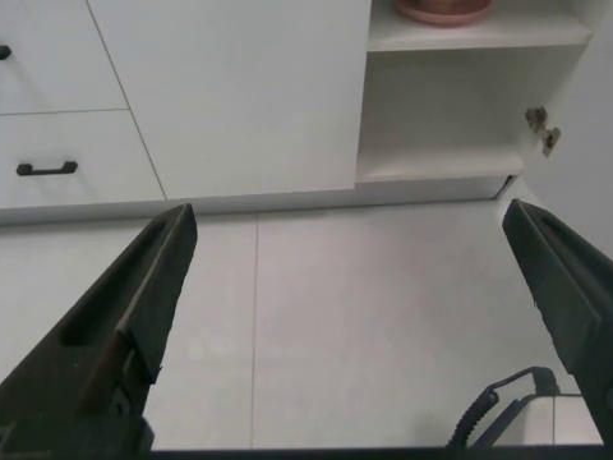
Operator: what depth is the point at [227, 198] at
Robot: It's 35.2in away.
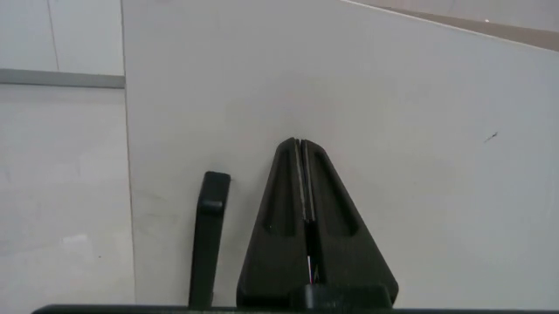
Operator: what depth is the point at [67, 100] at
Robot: It's 63.3in away.
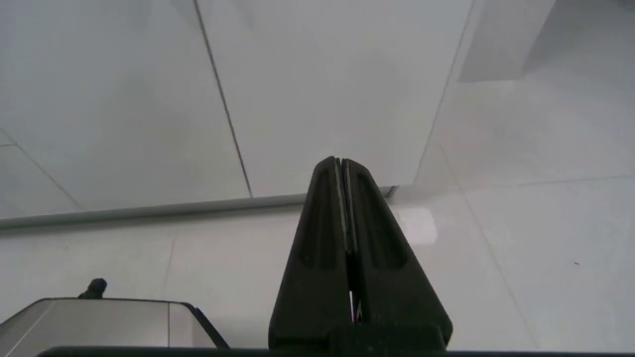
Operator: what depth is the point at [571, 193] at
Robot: It's 33.4in away.
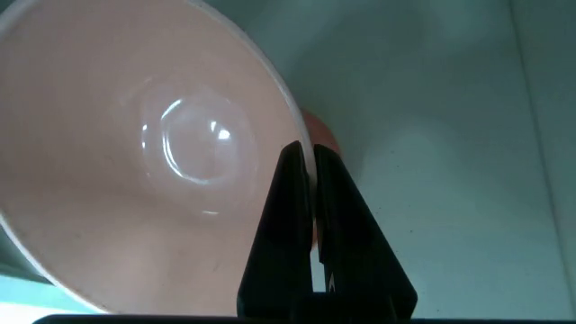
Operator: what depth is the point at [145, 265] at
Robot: It's 6.8in away.
